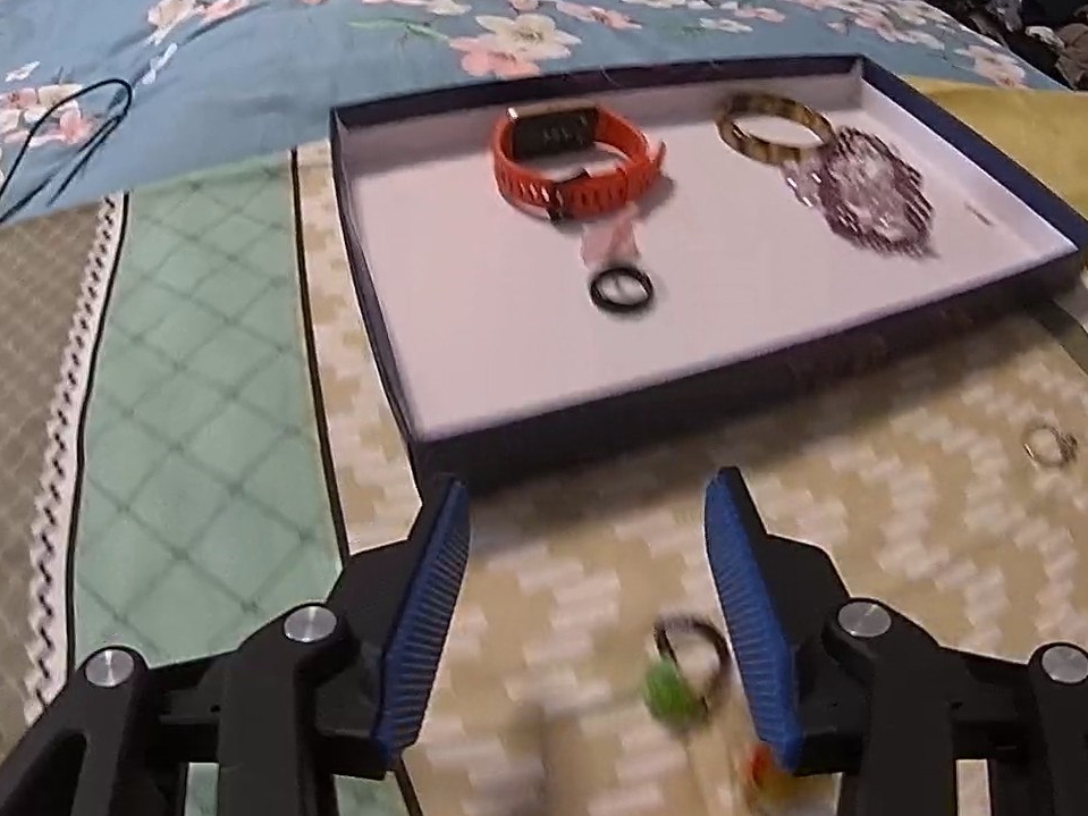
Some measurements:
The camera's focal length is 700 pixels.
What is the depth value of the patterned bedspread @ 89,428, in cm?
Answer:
18.3 centimetres, roughly.
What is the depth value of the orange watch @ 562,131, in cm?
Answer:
30.4 centimetres, roughly.
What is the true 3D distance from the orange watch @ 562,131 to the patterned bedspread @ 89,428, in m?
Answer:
My estimate is 0.226 metres.
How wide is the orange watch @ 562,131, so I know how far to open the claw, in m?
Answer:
Maybe 0.070 metres.
